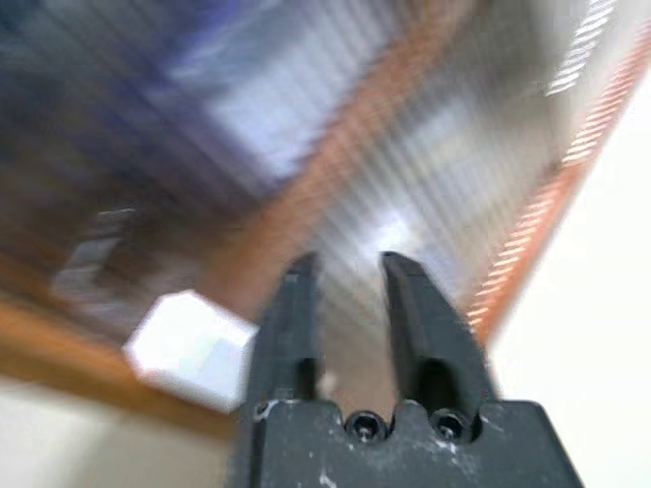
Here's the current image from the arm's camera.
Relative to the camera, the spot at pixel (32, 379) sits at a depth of 10.7 cm.
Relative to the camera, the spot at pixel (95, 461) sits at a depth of 15.8 cm.
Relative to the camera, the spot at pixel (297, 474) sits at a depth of 5.0 cm.
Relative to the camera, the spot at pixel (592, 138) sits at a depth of 28.3 cm.
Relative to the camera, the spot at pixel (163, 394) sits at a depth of 13.1 cm.
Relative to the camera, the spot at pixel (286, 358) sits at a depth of 7.4 cm.
